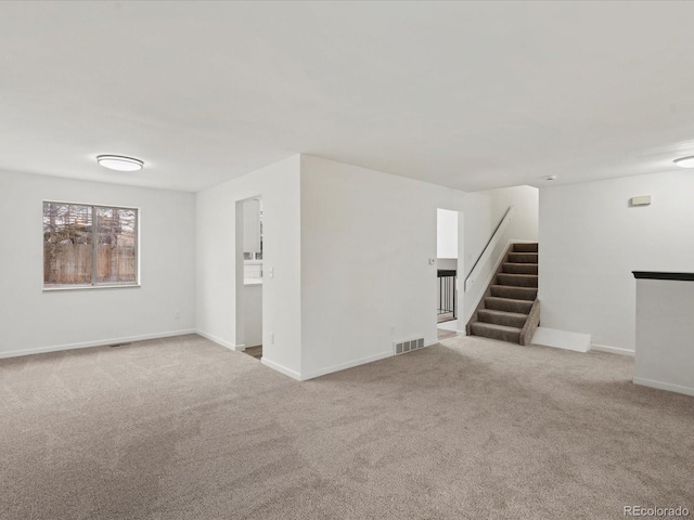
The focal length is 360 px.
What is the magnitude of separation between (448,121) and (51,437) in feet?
12.6

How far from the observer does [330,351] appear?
4.05 meters

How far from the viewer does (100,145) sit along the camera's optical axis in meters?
3.54

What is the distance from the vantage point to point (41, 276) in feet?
15.8

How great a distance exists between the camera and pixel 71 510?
1.85 meters

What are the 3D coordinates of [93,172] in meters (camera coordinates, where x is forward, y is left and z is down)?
(4.68, 3.33, -1.15)

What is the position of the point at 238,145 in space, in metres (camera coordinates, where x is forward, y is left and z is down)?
(3.53, 1.08, -1.13)

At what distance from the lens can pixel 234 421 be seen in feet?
9.31

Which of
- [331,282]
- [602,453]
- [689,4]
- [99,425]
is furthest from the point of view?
[331,282]

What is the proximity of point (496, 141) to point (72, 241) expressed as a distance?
19.1 ft

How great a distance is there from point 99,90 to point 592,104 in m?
3.41

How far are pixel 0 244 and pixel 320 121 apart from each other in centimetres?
460

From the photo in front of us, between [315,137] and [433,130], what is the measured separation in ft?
3.46

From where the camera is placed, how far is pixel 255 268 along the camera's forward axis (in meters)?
6.46

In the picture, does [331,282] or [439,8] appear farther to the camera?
[331,282]

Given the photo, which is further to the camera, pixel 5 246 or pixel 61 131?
pixel 5 246

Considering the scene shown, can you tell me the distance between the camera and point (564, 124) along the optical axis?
295 cm

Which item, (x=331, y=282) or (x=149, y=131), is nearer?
(x=149, y=131)

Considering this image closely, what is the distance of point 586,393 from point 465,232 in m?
3.23

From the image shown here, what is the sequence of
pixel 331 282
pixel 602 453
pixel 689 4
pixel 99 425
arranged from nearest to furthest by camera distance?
pixel 689 4 → pixel 602 453 → pixel 99 425 → pixel 331 282

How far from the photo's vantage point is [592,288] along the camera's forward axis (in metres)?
5.19

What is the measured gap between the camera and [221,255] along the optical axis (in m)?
5.35

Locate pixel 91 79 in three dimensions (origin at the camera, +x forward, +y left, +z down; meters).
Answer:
(2.20, 1.58, -1.12)
